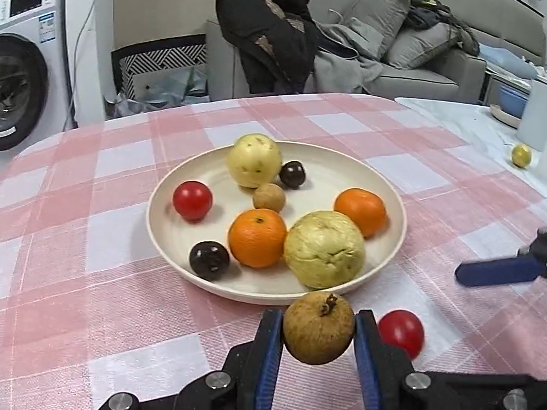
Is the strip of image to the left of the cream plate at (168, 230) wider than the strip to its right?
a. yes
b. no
b. no
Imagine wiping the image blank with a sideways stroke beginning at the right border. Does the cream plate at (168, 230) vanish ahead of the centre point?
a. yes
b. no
b. no
